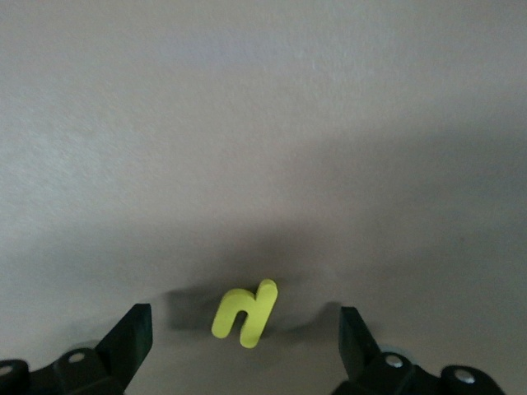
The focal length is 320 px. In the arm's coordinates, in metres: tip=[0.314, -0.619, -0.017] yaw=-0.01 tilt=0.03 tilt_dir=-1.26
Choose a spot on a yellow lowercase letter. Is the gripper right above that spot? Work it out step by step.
Yellow lowercase letter: pixel (258, 313)
Spot straight below the gripper: (246, 321)
Gap right in the image ≈ 0.007 m
Gap up in the image ≈ 0.012 m
Image right, in the arm's axes = (cos(yaw), sin(yaw)) = (cos(-0.01), sin(-0.01)) = (1.000, -0.010)
Image up, in the arm's axes = (-sin(yaw), cos(yaw)) = (0.010, 1.000)
Move = gap right · image right + gap up · image up = 0.007 · (1.000, -0.010) + 0.012 · (0.010, 1.000) = (0.007, 0.012) m
New position = tip + move = (0.314, -0.619) + (0.007, 0.012) = (0.321, -0.607) m
Length of the move = √(0.007² + 0.012²) = 0.014 m
Lined up (within 0.02 m)? 0.014 < 0.02, so yes
